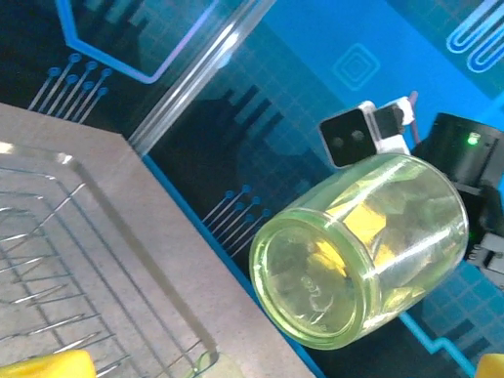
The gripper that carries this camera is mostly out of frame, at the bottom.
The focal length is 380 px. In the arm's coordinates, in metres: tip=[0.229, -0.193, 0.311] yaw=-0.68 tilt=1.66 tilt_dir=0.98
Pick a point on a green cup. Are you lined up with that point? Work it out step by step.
Green cup: pixel (360, 248)
Going straight down, the gripper lands: below the image
Gap right in the image ≈ 0.016 m
Gap up in the image ≈ 0.062 m
Image right, in the arm's axes = (cos(yaw), sin(yaw)) = (cos(-0.68), sin(-0.68)) = (0.778, -0.629)
Image up, in the arm's axes = (-sin(yaw), cos(yaw)) = (0.629, 0.778)
Move = gap right × image right + gap up × image up = 0.016 × (0.778, -0.629) + 0.062 × (0.629, 0.778) = (0.051, 0.038) m
Goal = tip + move = (0.229, -0.193) + (0.051, 0.038) = (0.280, -0.155) m
Length of the move = √(0.051² + 0.038²) = 0.064 m
Lined up (within 0.02 m)? 0.064 ≥ 0.02, so no
